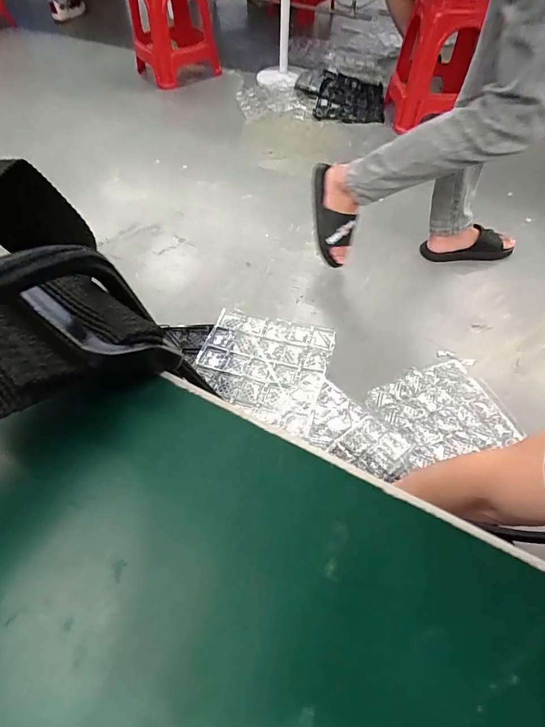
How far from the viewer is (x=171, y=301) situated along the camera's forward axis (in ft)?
3.69

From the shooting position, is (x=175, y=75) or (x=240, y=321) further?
(x=175, y=75)

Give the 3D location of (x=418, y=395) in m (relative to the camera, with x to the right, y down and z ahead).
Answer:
(0.331, 0.072, 0.937)

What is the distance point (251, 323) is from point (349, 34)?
7.187 ft

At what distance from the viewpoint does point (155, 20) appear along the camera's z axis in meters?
1.96

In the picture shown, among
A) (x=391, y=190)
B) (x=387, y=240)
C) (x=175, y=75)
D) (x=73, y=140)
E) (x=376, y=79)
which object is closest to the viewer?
(x=391, y=190)

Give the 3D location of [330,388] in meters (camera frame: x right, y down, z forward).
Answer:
(0.133, 0.058, 0.941)

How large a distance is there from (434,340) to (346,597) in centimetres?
105.8

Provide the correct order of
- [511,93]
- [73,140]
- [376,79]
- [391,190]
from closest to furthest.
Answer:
[511,93], [391,190], [73,140], [376,79]

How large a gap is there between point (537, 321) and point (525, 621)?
1212mm

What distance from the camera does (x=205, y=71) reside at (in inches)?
87.42

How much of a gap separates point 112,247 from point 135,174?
57.8 centimetres

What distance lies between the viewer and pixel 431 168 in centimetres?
87.0

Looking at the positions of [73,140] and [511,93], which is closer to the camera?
[511,93]

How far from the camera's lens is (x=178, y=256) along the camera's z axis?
1.26 m

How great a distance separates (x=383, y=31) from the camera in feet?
7.38

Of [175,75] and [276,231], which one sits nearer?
[276,231]

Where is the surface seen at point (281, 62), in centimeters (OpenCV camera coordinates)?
(4.8, -161.6, 222.8)

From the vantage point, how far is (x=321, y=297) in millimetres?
1158

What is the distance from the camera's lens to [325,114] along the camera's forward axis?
1.82 meters

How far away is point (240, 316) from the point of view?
1.09 m

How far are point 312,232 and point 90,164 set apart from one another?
1.05 metres

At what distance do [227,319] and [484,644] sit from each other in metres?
1.05
